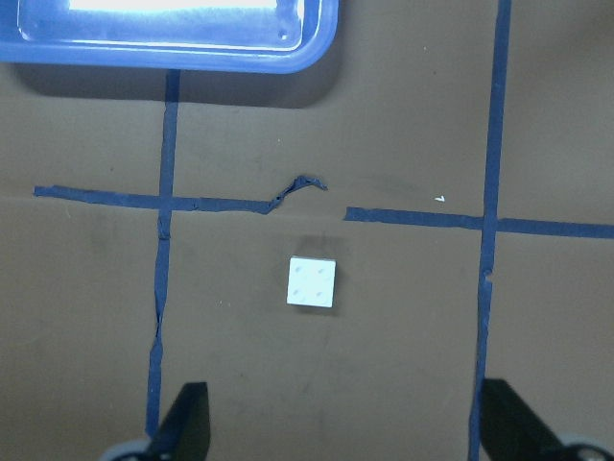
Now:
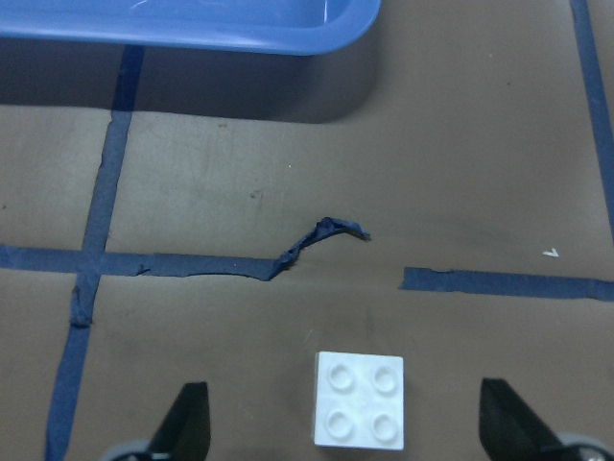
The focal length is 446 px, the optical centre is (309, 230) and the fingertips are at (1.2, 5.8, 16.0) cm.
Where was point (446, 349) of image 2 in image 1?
[366, 255]
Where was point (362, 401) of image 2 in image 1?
[310, 284]
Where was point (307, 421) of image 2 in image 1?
[285, 291]
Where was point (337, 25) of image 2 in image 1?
[305, 51]
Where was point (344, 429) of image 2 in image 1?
[301, 297]
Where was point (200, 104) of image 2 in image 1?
[220, 96]
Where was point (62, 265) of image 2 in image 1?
[150, 204]
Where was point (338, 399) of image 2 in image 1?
[298, 282]
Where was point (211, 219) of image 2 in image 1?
[231, 176]
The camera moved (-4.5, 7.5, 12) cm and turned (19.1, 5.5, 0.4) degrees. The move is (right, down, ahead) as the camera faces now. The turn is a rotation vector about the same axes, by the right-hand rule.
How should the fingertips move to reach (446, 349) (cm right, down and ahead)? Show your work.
Same point in image 1: (366, 255)
Lens distortion: small
Without the rotation = (366, 255) rotated by (-19.1, -5.5, -0.4) degrees = (326, 412)
Shift in x = 326 - 446 = -120 px
Pixels from centre = 326 - 309 = 17 px
Depth = (focal length * move right - pixels from centre * move ahead) / shift = (446 * (-4.5) - 17 * 12) / (-120) = (-2007 - 204) / (-120) = -2211 / (-120) = 18.4 cm
Right of the camera = (x - centre x) * depth / focal length = (446 - 309) * 18.4 / 446 = 5.7 cm
Down from the camera = (y - centre y) * depth / focal length = (349 - 230) * 18.4 / 446 = 4.9 cm
Offset = (right, down, depth) - fingertips = (5.7, 4.9, 18.4) - (1.2, 5.8, 16.0) = (4.5, -0.9, 2.4) cm
Between the fingers? no
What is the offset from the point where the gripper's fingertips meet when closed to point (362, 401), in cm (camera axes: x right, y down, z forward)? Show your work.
Same point in image 1: (310, 284)
Lens distortion: small
Without the rotation = (310, 284) rotated by (-19.1, -5.5, -0.4) degrees = (265, 449)
Shift in x = 265 - 362 = -97 px
Pixels from centre = 265 - 309 = -44 px
Depth = (focal length * move right - pixels from centre * move ahead) / shift = (446 * (-4.5) - (-44) * 12) / (-97) = (-2007 - (-528)) / (-97) = -1479 / (-97) = 15.2 cm
Right of the camera = (x - centre x) * depth / focal length = (362 - 309) * 15.2 / 446 = 1.8 cm
Down from the camera = (y - centre y) * depth / focal length = (401 - 230) * 15.2 / 446 = 5.8 cm
Offset = (right, down, depth) - fingertips = (1.8, 5.8, 15.2) - (1.2, 5.8, 16.0) = (0.6, 0.0, -0.8) cm
Between the fingers? yes
